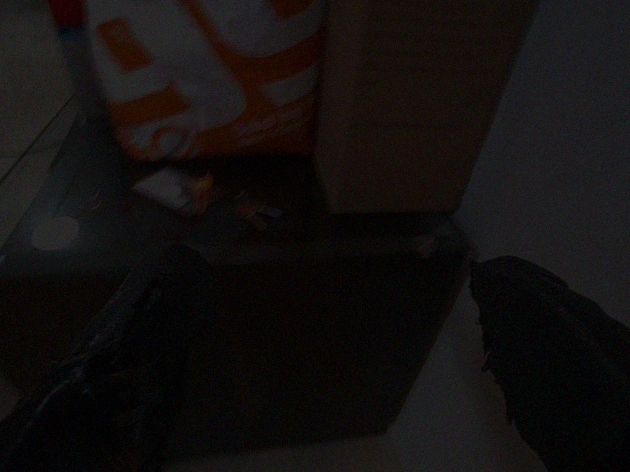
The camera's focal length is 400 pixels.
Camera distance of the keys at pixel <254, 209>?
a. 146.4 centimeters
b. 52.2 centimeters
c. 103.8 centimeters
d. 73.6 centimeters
b
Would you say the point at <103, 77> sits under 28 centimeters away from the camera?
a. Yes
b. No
b
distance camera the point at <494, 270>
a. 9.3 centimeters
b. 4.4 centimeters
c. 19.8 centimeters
a
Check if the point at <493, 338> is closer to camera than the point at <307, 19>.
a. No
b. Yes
b
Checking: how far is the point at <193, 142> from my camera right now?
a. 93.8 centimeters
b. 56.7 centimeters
b
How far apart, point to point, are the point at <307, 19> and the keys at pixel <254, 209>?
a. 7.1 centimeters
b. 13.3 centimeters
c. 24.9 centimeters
c
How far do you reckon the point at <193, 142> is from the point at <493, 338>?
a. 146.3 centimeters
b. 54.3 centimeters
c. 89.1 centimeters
b
